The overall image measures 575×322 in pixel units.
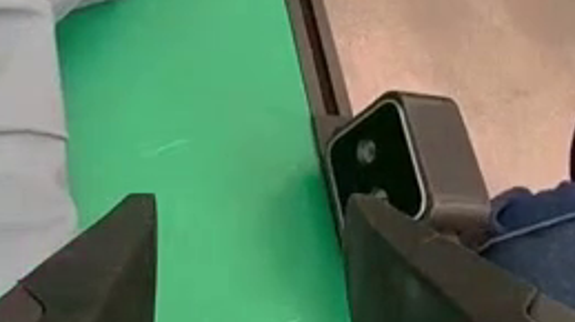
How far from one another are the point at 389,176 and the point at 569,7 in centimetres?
175.7

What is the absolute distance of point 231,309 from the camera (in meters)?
0.244

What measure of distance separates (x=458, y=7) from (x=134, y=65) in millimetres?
1503

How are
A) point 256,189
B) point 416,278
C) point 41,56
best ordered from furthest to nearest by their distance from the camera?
point 256,189
point 41,56
point 416,278

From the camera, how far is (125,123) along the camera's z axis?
0.256 m

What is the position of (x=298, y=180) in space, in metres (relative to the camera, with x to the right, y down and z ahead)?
(0.003, 0.007, 0.278)

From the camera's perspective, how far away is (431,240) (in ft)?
0.301

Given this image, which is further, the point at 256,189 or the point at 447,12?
the point at 447,12

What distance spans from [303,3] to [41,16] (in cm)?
13.6

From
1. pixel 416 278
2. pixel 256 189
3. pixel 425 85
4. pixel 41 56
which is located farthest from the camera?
pixel 425 85

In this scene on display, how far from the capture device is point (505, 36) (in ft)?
5.547

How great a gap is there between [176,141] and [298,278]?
0.065m

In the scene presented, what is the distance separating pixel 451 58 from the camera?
1590 mm

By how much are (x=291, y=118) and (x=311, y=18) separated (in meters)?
0.055

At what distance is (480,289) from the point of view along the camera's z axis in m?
0.079

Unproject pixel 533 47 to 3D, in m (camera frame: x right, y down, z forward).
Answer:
(0.544, -0.259, 1.716)

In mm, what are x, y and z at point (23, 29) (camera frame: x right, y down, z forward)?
(-82, -41, 213)

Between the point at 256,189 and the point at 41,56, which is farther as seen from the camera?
the point at 256,189

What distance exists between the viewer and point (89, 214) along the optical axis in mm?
236

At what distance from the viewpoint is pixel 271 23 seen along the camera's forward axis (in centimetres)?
30.7

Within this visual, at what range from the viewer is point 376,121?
251 millimetres

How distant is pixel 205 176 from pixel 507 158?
1.343 metres
